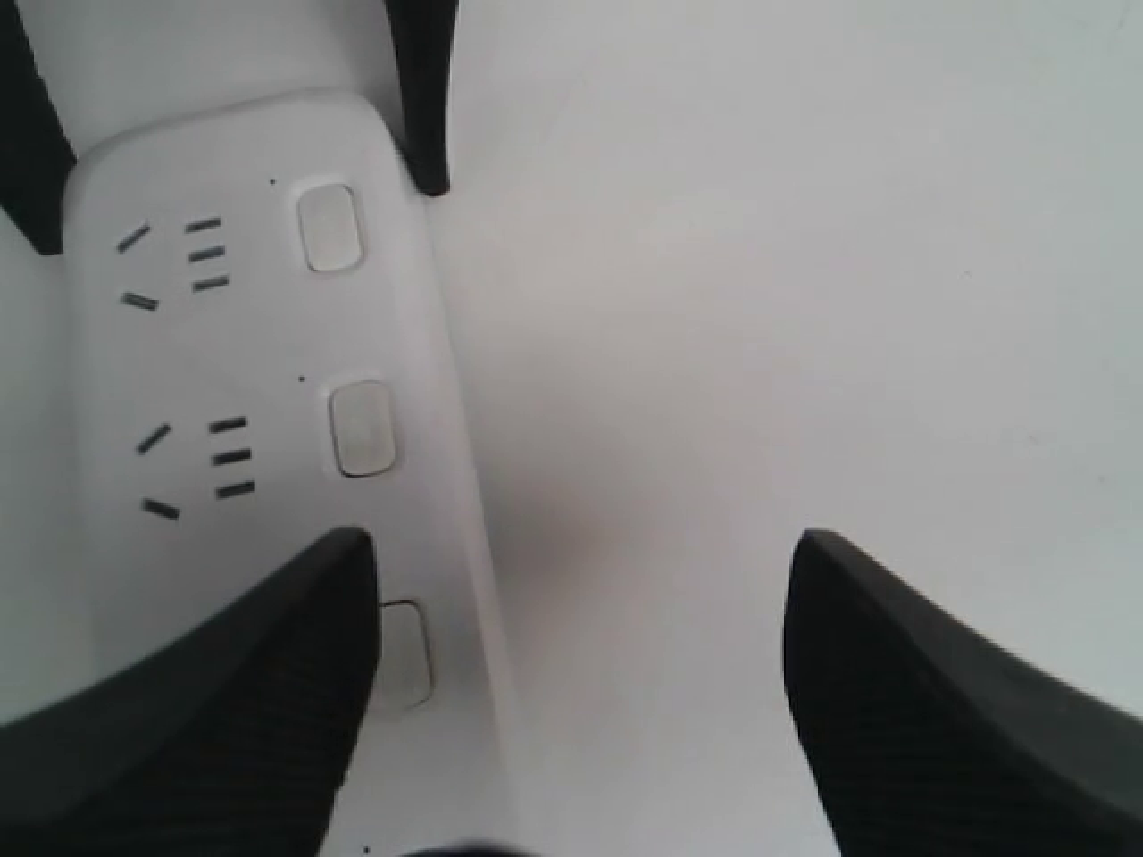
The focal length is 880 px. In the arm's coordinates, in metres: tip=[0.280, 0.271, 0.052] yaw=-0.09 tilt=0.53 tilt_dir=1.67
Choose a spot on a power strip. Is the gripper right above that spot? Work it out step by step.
Power strip: at (268, 393)
Where the gripper would land: (603, 607)
Gap right in the image ≈ -0.064 m
Gap up in the image ≈ 0.040 m
Image right, in the arm's axes = (cos(yaw), sin(yaw)) = (cos(-0.09), sin(-0.09)) = (0.996, -0.090)
Image up, in the arm's axes = (-sin(yaw), cos(yaw)) = (0.090, 0.996)
Move = gap right × image right + gap up × image up = -0.064 × (0.996, -0.090) + 0.040 × (0.090, 0.996) = (-0.060, 0.046) m
Target = tip + move = (0.280, 0.271) + (-0.060, 0.046) = (0.220, 0.317) m
Distance to move = √((-0.060)² + 0.046²) = 0.076 m
Lined up (within 0.02 m)? 0.076 ≥ 0.02, so no
